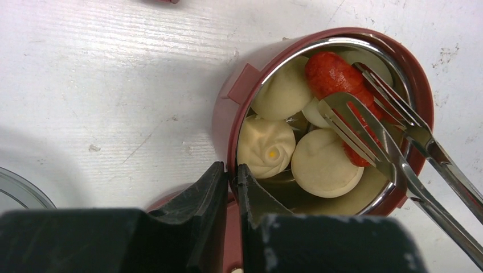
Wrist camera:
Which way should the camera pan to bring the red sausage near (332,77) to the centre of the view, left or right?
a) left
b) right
b
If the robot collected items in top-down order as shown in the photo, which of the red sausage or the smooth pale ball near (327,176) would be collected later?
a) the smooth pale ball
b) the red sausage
a
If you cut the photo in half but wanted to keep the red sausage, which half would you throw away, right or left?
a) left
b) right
a
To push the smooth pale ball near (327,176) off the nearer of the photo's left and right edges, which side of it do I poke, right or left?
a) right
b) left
b
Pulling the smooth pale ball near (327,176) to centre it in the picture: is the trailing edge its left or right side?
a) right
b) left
a
